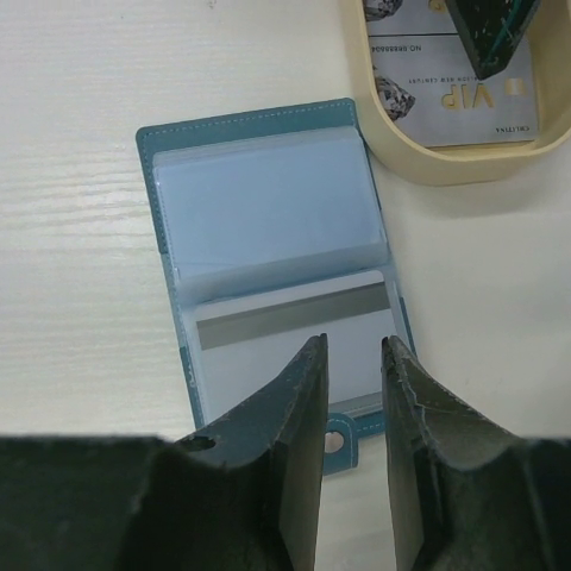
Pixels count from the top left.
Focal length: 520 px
Query: If the left half of the photo were blacked out, could you still see the part of the tan tray at pixel (471,163)?
Result: yes
Query: If the goal is to get the tan tray at pixel (471,163) farther from the photo's vertical midline, should I tap its left or right side?
Result: left
